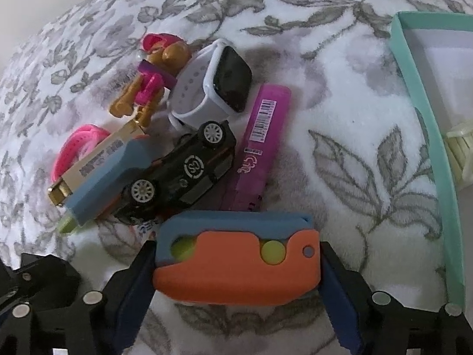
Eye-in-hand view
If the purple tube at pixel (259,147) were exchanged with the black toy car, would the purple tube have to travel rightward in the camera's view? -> no
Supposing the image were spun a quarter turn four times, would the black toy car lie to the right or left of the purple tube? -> left
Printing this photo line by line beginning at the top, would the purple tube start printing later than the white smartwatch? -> yes
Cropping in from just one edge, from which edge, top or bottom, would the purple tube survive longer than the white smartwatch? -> top
